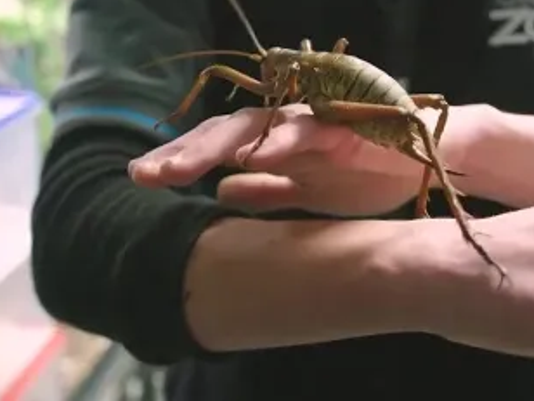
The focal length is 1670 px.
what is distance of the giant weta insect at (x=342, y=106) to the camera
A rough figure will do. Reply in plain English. About 83 cm from the camera.
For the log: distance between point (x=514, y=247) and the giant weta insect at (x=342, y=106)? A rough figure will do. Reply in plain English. Approximately 11 cm.
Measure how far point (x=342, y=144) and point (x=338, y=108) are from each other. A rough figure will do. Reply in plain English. It comes to 2 cm.
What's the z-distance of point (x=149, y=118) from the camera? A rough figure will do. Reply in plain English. Somewhere near 100 cm.
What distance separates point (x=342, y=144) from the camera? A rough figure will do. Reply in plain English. 84 cm from the camera.
